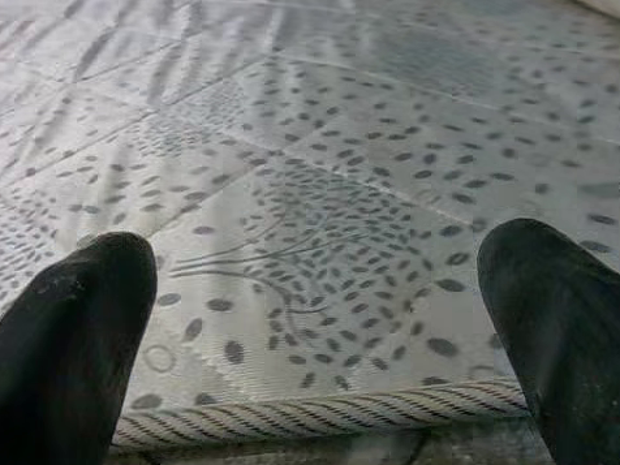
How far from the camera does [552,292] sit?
0.259ft

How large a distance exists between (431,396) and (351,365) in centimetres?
2.4

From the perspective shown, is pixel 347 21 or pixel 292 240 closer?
pixel 292 240

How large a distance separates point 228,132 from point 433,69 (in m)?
0.13

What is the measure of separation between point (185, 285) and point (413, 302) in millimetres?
80

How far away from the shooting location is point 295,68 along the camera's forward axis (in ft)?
1.12

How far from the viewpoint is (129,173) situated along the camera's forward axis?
0.26 meters

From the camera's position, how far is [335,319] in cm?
16.9

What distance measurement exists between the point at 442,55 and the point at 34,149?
0.25 metres

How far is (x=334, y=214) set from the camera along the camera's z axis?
0.21 m

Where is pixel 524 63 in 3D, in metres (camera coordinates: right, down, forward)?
(0.126, -0.100, 0.315)

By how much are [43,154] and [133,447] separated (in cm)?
20.2

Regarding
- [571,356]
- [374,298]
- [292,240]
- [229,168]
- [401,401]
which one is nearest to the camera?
[571,356]

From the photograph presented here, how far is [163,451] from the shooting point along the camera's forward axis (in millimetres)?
143

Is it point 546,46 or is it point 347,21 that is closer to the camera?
point 546,46

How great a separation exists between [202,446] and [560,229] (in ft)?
0.46

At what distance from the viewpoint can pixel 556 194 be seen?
21.0 centimetres

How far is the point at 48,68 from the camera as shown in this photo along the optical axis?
0.41 meters

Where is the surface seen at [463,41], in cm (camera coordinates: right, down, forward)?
(10.1, -12.7, 35.3)

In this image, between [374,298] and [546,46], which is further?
[546,46]

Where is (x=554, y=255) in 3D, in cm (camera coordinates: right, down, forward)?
(3.8, 0.4, 8.4)

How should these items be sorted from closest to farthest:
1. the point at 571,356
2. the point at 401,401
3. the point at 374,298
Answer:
the point at 571,356, the point at 401,401, the point at 374,298

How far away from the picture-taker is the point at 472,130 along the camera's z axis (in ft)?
0.84
